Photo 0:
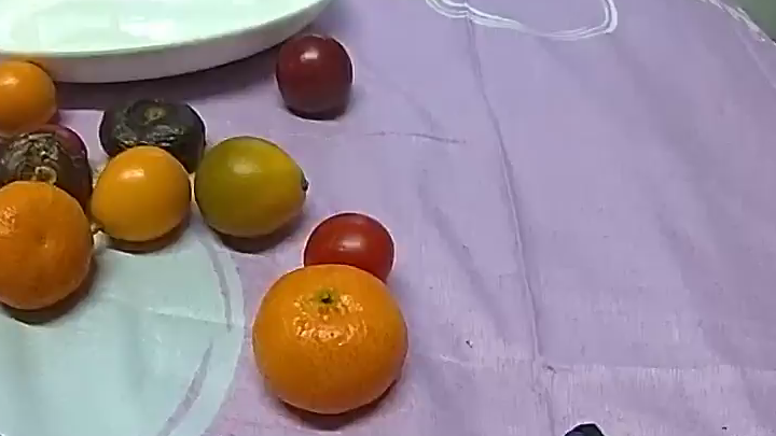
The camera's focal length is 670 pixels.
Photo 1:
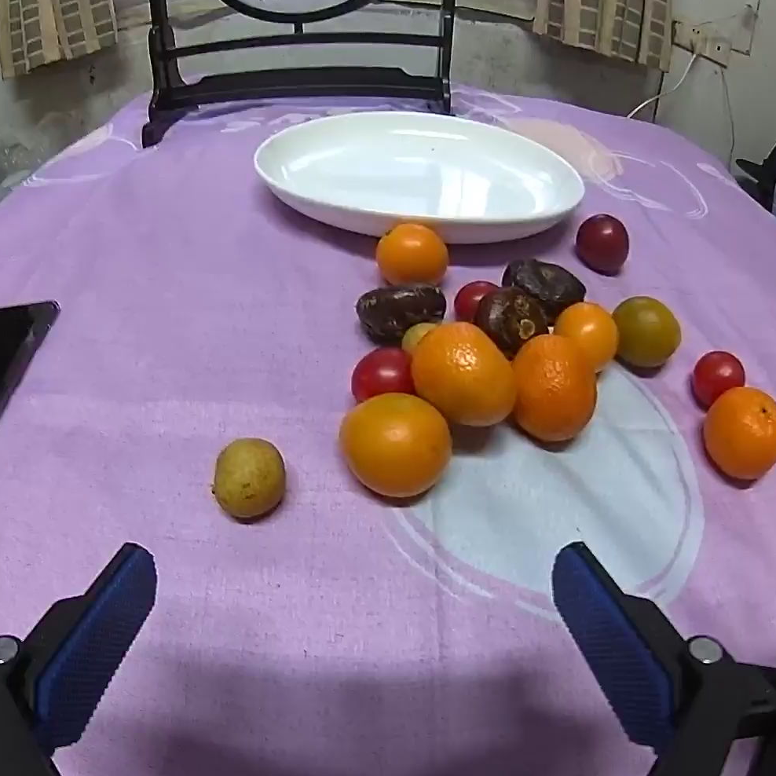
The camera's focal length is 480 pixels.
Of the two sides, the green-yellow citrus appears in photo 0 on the left.
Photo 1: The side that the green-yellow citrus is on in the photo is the right.
